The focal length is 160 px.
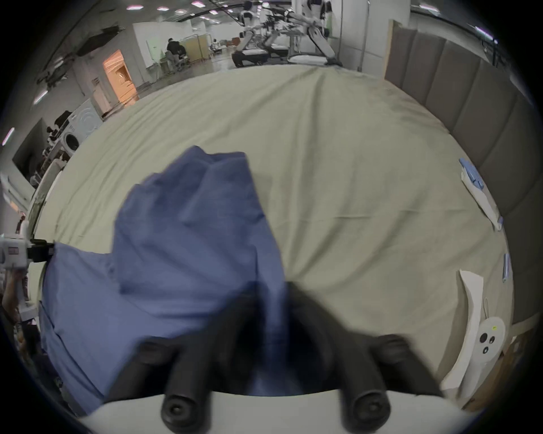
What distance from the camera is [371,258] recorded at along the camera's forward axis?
0.112 meters

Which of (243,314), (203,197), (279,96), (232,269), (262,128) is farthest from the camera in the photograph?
(279,96)

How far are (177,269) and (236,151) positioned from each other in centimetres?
14.1

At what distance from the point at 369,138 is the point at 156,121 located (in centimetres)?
42.4

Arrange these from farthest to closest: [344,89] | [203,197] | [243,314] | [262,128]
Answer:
[344,89] > [262,128] > [203,197] > [243,314]

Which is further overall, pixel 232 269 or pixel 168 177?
pixel 168 177

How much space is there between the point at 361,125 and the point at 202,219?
259mm

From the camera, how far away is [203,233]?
0.384ft

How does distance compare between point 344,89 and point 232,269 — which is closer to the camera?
point 232,269

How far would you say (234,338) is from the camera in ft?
0.200

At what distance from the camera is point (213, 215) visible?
0.123 meters

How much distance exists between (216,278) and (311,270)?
2.69 inches

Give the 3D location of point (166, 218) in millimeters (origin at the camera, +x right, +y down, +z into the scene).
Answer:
(-93, 1, 124)

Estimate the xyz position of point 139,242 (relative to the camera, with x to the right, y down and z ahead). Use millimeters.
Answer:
(-119, 22, 113)

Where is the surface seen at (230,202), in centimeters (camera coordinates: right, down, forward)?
(-3.2, -1.2, 12.6)

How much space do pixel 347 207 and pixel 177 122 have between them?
319 mm

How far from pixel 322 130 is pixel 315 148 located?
4.4 centimetres

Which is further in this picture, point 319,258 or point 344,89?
point 344,89

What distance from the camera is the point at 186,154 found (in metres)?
0.152

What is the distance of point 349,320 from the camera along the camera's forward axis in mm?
92

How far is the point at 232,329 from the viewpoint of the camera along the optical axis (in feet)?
0.210

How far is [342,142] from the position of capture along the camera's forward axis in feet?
0.587

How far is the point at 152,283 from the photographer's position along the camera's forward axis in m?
0.098
